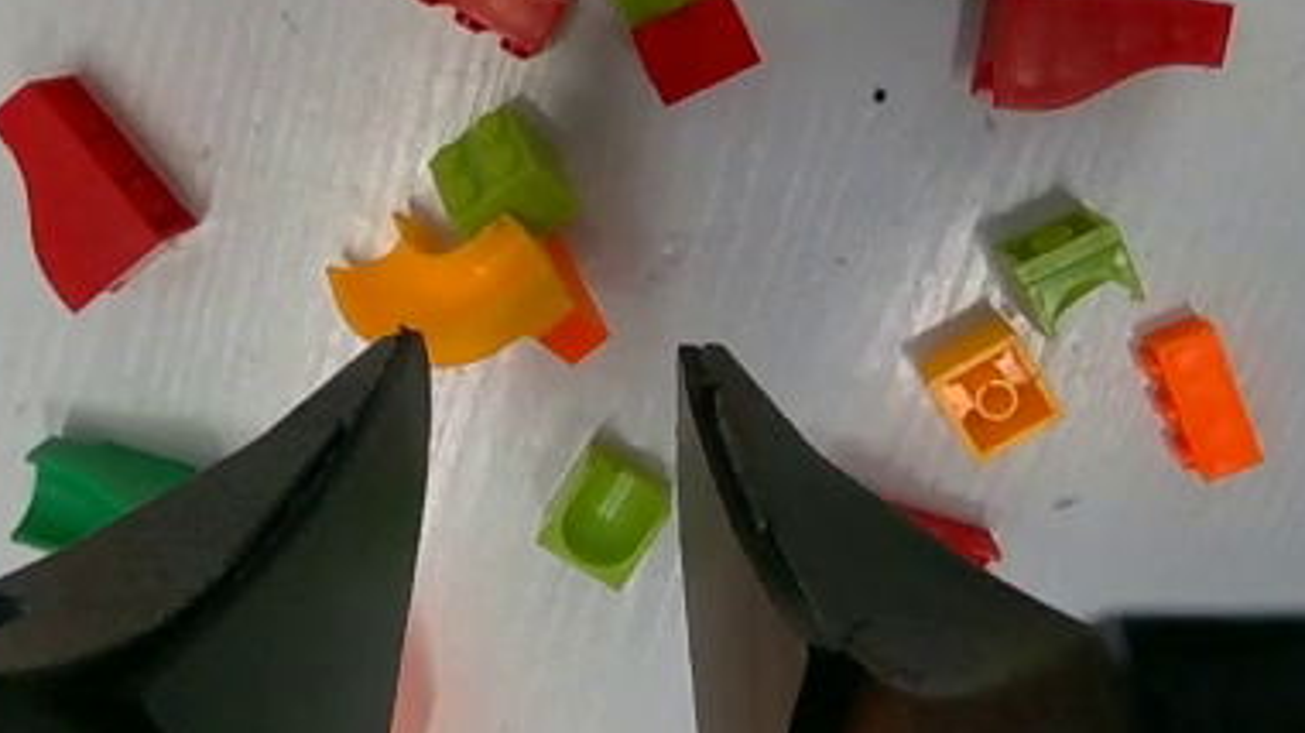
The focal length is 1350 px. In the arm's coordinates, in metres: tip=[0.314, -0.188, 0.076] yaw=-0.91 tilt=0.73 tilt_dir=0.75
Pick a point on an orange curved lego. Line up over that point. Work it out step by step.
Orange curved lego: pixel (488, 292)
Where the gripper would land: (604, 252)
Error right in the picture ≈ -0.015 m
Error up in the picture ≈ -0.003 m
Picture right, in the arm's axes = (cos(yaw), sin(yaw)) = (cos(-0.91), sin(-0.91)) = (0.614, -0.790)
Picture up, in the arm's axes = (-sin(yaw), cos(yaw)) = (0.790, 0.614)
Move = error right × picture right + error up × picture up = -0.015 × (0.614, -0.790) + (-0.003) × (0.790, 0.614) = (-0.012, 0.010) m
Target = tip + move = (0.314, -0.188) + (-0.012, 0.010) = (0.302, -0.178) m
Distance to move = √((-0.012)² + 0.010²) = 0.016 m
Lined up to begin with (within 0.02 m)? 0.016 < 0.02, so yes
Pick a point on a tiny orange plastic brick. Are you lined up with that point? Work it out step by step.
Tiny orange plastic brick: pixel (991, 388)
Where the gripper would land: (604, 252)
Error right in the picture ≈ 0.062 m
Error up in the picture ≈ -0.020 m
Picture right, in the arm's axes = (cos(yaw), sin(yaw)) = (cos(-0.91), sin(-0.91)) = (0.614, -0.790)
Picture up, in the arm's axes = (-sin(yaw), cos(yaw)) = (0.790, 0.614)
Move = error right × picture right + error up × picture up = 0.062 × (0.614, -0.790) + (-0.020) × (0.790, 0.614) = (0.022, -0.061) m
Target = tip + move = (0.314, -0.188) + (0.022, -0.061) = (0.336, -0.249) m
Distance to move = √(0.022² + (-0.061)²) = 0.065 m
Lined up (within 0.02 m)? 0.065 ≥ 0.02, so no
